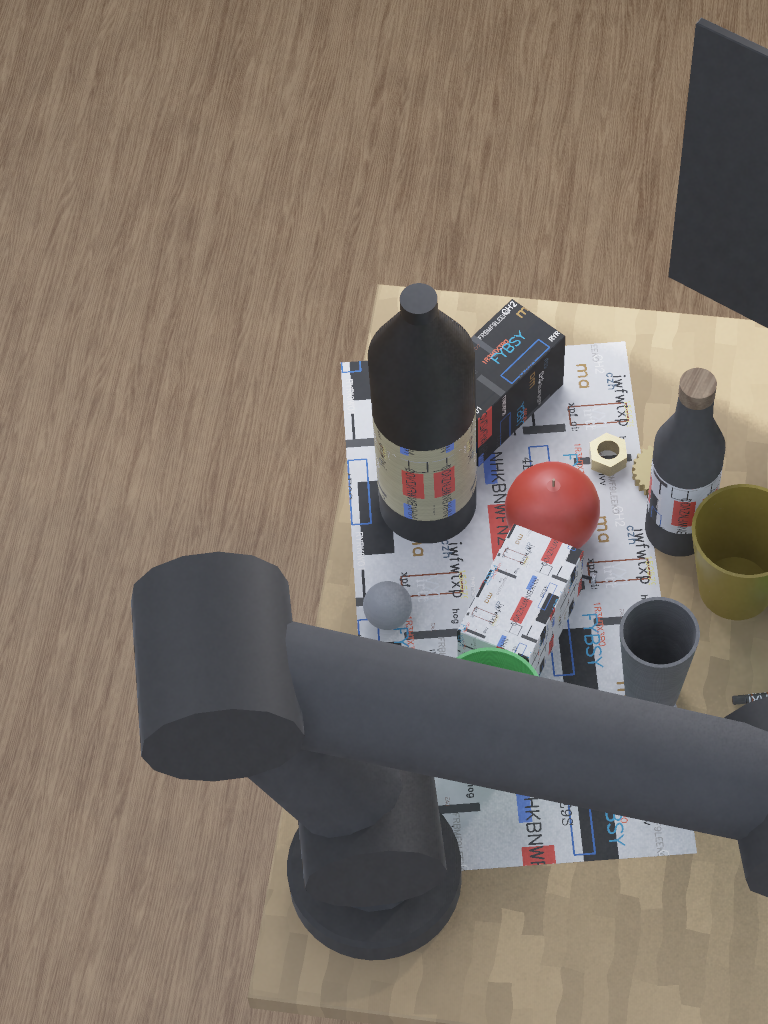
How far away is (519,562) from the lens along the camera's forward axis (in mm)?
1980

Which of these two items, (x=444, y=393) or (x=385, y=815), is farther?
(x=444, y=393)

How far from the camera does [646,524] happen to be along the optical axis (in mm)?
2066

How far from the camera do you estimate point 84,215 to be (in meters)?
3.268

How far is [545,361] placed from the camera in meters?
2.093

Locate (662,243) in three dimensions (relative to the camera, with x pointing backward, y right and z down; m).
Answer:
(-3.203, 0.383, -0.369)

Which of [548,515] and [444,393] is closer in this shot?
[444,393]

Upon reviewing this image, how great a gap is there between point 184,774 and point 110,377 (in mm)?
1616

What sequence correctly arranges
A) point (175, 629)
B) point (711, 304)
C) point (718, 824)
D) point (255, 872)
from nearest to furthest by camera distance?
point (175, 629), point (718, 824), point (255, 872), point (711, 304)

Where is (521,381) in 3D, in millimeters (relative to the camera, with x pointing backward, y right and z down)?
(-2077, 123, -116)

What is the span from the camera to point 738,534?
79.97 inches

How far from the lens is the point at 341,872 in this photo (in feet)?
5.724

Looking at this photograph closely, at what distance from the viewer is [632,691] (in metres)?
1.956

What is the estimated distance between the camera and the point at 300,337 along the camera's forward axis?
3.146 metres

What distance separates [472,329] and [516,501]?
0.240 meters

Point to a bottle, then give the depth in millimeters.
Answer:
(684, 465), 1939 millimeters

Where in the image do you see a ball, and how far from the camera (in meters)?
[387,605], 2.004 meters

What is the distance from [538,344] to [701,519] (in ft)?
0.757

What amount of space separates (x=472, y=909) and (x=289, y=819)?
0.172 m
